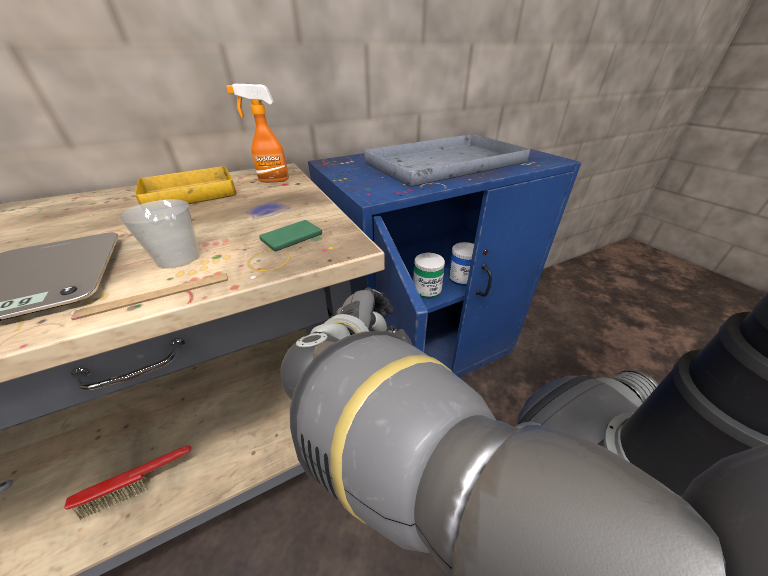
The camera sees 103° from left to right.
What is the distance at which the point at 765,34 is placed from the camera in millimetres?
1583

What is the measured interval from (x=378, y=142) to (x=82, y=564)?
4.572 ft

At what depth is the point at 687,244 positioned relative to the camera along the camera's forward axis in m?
2.107

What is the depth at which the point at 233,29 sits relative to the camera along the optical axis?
761mm

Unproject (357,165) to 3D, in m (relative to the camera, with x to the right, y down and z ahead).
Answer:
(-0.083, -0.384, 0.954)

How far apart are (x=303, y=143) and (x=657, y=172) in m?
2.428

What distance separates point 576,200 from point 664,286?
797 mm

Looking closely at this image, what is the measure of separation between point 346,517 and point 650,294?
206.5 cm

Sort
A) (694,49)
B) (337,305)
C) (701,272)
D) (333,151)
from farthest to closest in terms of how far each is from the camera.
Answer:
(701,272), (694,49), (333,151), (337,305)

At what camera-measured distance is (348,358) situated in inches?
7.92

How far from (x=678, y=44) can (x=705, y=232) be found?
3.869ft

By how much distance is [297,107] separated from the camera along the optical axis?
2.998 ft

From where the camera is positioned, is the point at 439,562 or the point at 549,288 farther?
the point at 549,288

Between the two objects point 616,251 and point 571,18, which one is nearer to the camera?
point 571,18

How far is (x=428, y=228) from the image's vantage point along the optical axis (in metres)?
1.398

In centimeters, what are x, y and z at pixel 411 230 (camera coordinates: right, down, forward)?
(12.3, -25.7, 135.9)

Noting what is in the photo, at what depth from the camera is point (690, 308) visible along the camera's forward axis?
68.48 inches

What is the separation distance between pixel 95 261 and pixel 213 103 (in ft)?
1.865

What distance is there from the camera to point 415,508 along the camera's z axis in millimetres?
140

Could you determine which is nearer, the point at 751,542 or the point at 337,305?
the point at 751,542

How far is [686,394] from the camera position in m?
0.426

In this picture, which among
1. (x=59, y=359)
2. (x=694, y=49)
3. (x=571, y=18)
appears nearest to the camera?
(x=59, y=359)

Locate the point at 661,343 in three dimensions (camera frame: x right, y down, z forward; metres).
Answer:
(1.399, 0.280, 1.533)
